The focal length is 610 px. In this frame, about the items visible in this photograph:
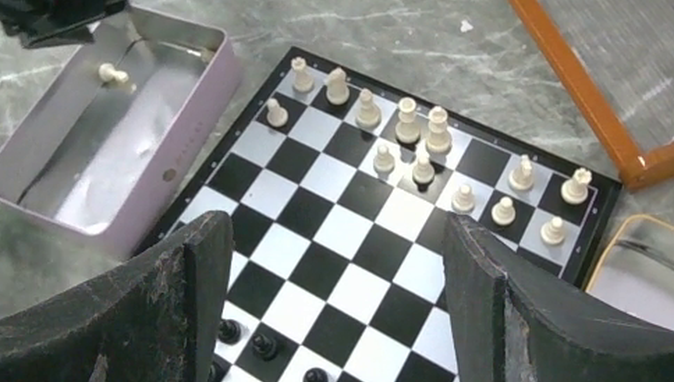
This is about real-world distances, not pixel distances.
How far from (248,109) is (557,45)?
0.25 meters

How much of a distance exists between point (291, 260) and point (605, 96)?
0.27 meters

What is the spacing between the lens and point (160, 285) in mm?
101

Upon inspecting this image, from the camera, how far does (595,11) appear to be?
0.51 metres

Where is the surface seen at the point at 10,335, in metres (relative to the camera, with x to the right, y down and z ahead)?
(-0.040, 0.017, 0.076)

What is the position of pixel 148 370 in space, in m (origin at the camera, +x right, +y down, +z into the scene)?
(-0.029, 0.027, 0.095)

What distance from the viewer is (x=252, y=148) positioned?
467 mm

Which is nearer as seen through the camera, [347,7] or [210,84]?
[210,84]

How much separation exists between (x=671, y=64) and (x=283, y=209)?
333 millimetres

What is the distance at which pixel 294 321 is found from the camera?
40.3 centimetres

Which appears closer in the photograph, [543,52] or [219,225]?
[219,225]

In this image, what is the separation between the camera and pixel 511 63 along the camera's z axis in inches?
19.47

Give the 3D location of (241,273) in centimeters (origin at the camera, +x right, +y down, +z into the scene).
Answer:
(-6.5, 5.6, 42.2)

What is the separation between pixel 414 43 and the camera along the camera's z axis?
0.52 m

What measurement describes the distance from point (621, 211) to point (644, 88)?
4.41 inches

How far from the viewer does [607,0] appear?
1.676 feet

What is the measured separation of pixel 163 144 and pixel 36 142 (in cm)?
12.1

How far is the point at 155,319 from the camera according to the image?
3.84 inches

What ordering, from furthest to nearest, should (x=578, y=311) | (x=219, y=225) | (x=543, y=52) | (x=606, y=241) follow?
(x=543, y=52) > (x=606, y=241) > (x=219, y=225) > (x=578, y=311)

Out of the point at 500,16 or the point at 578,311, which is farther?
the point at 500,16

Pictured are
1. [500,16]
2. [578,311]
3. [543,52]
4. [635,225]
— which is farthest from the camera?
[500,16]

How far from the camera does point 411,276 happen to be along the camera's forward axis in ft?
1.34

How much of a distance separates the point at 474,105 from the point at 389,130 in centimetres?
7.7
